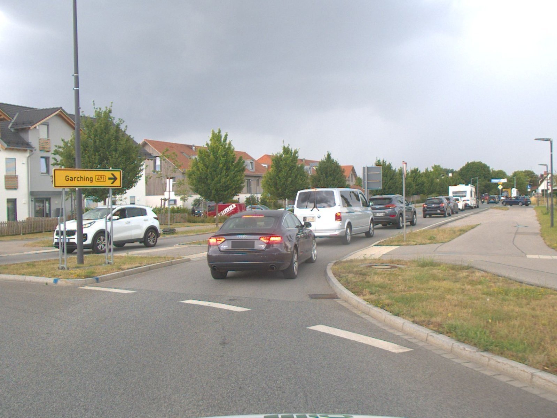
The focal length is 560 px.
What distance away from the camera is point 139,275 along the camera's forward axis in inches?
513

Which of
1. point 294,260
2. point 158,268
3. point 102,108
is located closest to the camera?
point 294,260

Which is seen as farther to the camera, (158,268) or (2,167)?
(2,167)

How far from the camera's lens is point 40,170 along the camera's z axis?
1758 inches

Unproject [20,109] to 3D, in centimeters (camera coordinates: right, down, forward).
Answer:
(-2185, -804, 4756)

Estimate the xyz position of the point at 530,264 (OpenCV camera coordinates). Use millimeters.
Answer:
(5525, 1162, 12354)

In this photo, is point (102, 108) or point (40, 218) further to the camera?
point (40, 218)

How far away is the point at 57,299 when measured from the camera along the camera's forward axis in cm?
960

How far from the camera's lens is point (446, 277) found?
34.7 feet

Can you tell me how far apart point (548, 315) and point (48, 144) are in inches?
1757

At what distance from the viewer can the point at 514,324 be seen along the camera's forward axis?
21.7 ft

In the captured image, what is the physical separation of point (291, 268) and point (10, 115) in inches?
1442

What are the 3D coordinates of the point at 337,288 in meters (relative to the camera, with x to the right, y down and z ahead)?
(1.07, 1.37, 10.13)

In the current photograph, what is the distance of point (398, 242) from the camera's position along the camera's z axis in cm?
1857

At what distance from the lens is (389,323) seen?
7.33m

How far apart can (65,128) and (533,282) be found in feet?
144

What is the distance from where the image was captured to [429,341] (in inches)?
251

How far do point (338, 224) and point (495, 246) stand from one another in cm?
507

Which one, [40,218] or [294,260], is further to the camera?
[40,218]

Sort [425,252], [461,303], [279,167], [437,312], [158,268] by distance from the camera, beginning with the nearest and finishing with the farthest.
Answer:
[437,312] < [461,303] < [158,268] < [425,252] < [279,167]

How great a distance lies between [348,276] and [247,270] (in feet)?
6.59

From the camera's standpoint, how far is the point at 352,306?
859 cm

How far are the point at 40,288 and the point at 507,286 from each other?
864cm
